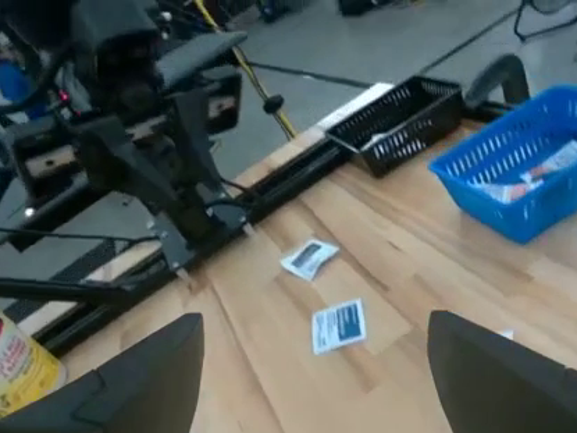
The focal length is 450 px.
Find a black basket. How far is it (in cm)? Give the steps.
Pixel: (415, 130)
Opposite edges: (353, 155), (459, 86)
Span in pixels = sqrt((459 - 353)^2 + (155 - 86)^2) = 126 px
Physical span ≈ 16.0 cm
Distance = focal length * physical span / span in pixels = 450 * 16.0 / 126 = 57.1 cm
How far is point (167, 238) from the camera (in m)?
0.663
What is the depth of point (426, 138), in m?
0.555
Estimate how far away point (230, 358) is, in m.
0.449
